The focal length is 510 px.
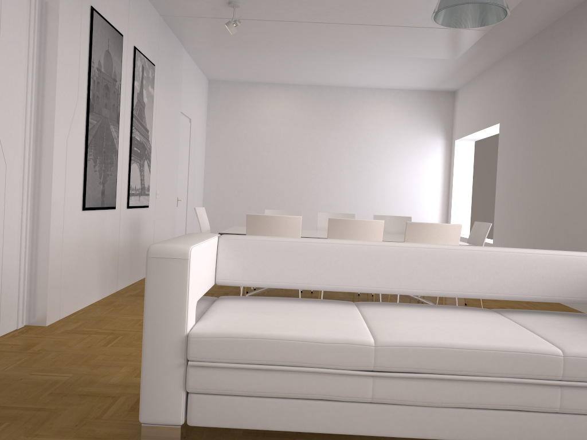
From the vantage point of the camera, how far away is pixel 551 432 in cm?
203

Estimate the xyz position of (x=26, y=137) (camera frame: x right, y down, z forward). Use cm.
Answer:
(-198, -53, 376)

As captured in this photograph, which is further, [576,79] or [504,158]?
[504,158]

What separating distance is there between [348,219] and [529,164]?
3944 millimetres

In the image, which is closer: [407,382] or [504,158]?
[407,382]

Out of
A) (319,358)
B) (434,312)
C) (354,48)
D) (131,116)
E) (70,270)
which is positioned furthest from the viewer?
(354,48)

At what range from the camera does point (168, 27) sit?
6.86m

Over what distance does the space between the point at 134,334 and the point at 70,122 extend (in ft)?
5.86

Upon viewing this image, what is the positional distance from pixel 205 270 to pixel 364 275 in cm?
83

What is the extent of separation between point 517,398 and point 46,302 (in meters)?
3.35

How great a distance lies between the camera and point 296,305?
2.58 metres

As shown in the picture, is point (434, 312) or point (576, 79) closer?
point (434, 312)

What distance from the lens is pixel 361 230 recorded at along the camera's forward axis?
14.1ft

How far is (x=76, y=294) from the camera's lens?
441 cm

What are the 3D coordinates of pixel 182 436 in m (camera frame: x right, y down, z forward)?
(-0.49, 1.00, 2.23)

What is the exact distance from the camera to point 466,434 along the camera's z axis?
204 cm

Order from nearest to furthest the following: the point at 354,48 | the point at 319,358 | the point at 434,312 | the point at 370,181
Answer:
the point at 319,358 < the point at 434,312 < the point at 354,48 < the point at 370,181

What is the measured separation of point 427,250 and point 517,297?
20.2 inches

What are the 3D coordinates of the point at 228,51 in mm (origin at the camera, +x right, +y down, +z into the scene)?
(-1094, -2651, 8548)

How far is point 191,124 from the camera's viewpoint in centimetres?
934

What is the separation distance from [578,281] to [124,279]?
4488mm

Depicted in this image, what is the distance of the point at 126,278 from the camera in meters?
5.67

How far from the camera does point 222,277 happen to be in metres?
2.65
